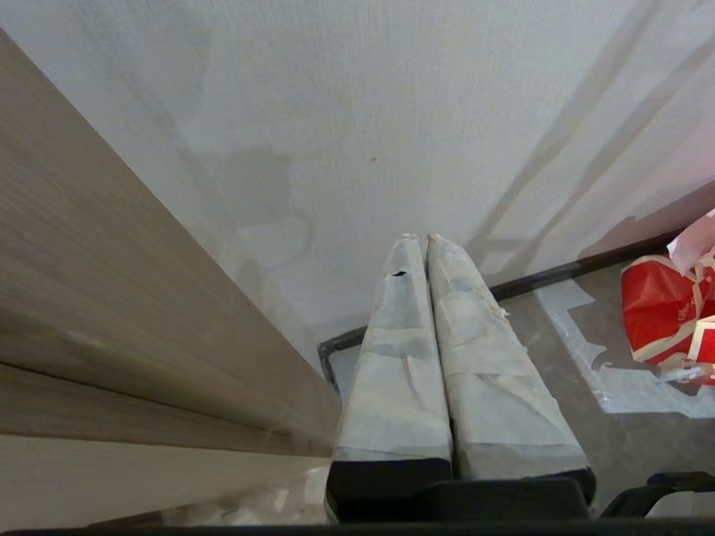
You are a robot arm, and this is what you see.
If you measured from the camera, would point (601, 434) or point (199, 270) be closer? point (199, 270)
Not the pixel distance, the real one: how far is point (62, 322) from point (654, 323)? 28.8 in
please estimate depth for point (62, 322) 4.3 in
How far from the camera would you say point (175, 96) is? 9.4 in
